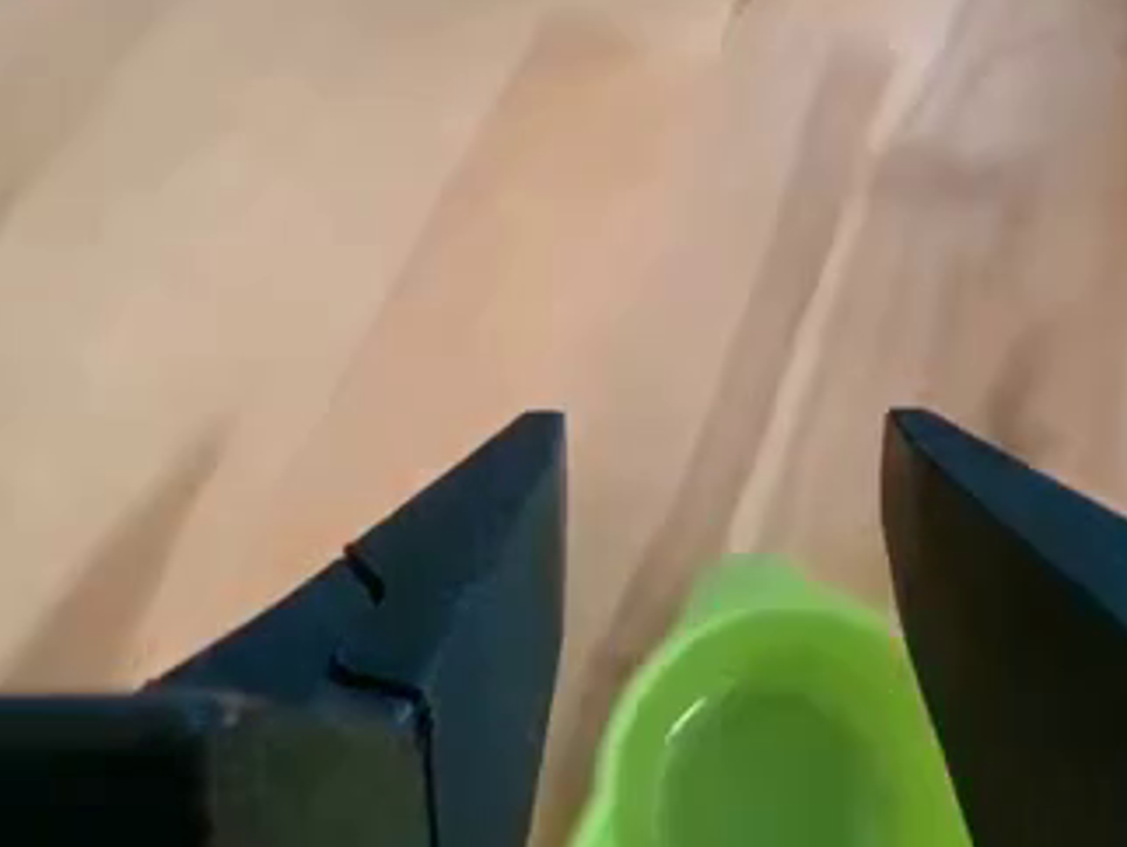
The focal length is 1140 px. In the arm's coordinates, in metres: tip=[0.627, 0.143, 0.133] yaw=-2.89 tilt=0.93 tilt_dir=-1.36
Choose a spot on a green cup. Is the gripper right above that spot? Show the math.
Green cup: at (757, 747)
Where the gripper would land: (653, 704)
Error right in the picture ≈ 0.019 m
Error up in the picture ≈ -0.005 m
Picture right, in the arm's axes = (cos(yaw), sin(yaw)) = (cos(-2.89), sin(-2.89)) = (-0.969, -0.249)
Picture up, in the arm's axes = (-sin(yaw), cos(yaw)) = (0.249, -0.969)
Move = error right * picture right + error up * picture up = 0.019 * (-0.969, -0.249) + (-0.005) * (0.249, -0.969) = (-0.020, 0.000) m
New position = tip + move = (0.627, 0.143) + (-0.020, 0.000) = (0.607, 0.143) m
Distance to move = sqrt((-0.020)^2 + 0.000^2) = 0.02000 m
Lined up (within 0.02 m)? 0.02000 >= 0.02, so no
